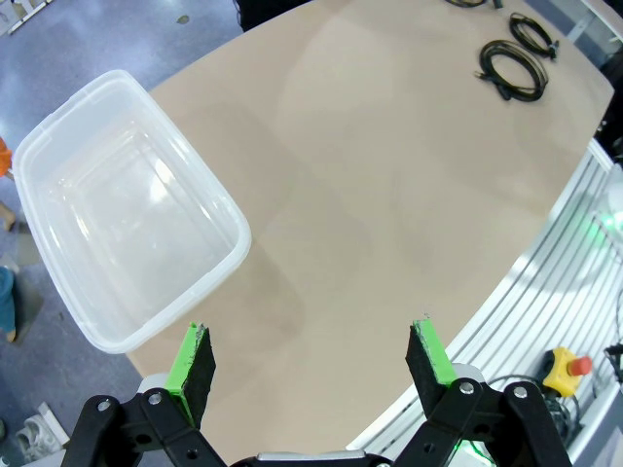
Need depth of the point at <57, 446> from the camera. Depth: 101.8 centimeters.
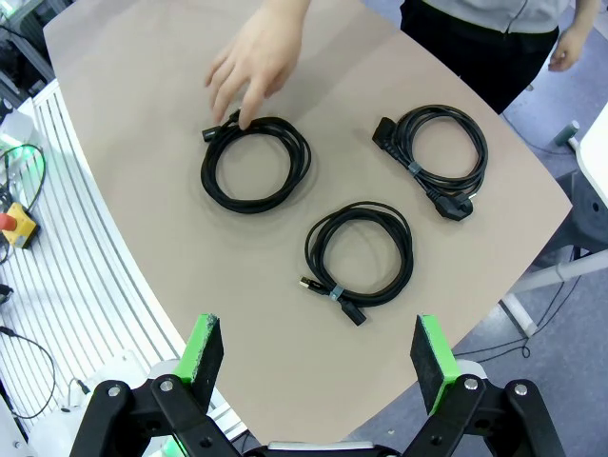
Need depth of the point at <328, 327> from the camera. Depth: 41.7 centimeters.
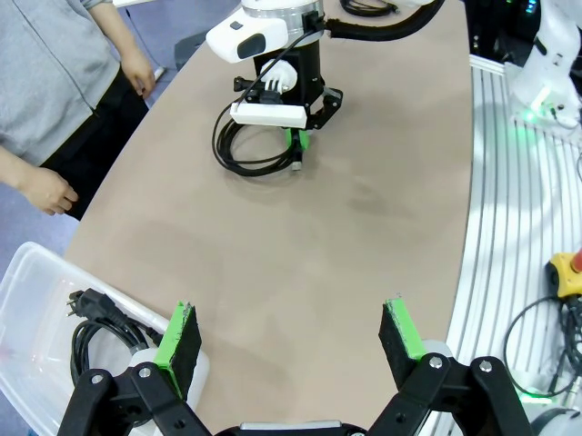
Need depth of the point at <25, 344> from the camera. Depth: 37.5 centimeters.
